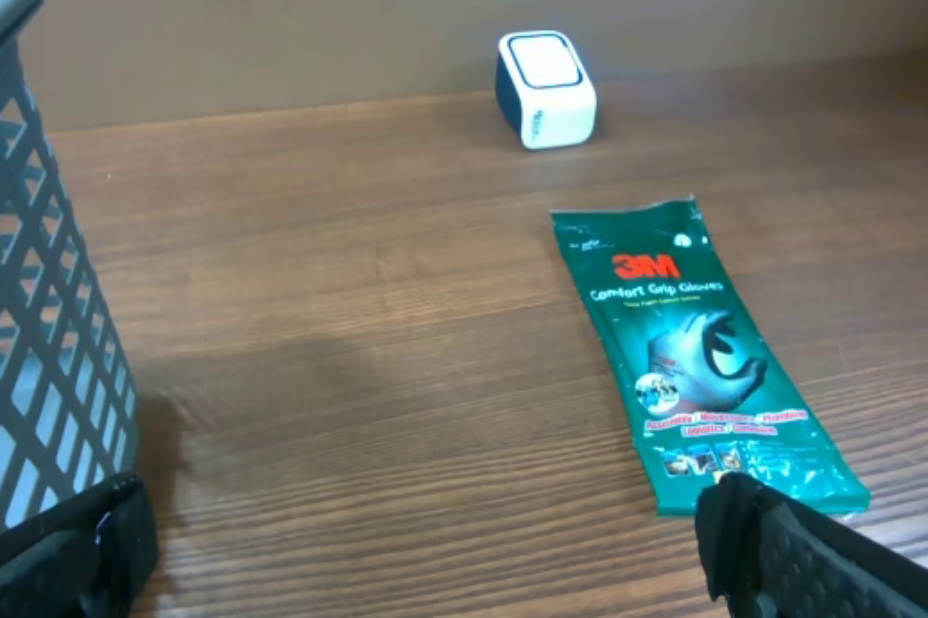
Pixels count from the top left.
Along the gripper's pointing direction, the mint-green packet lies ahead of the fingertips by 24.5 cm.
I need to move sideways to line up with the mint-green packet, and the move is 19.4 cm to the right.
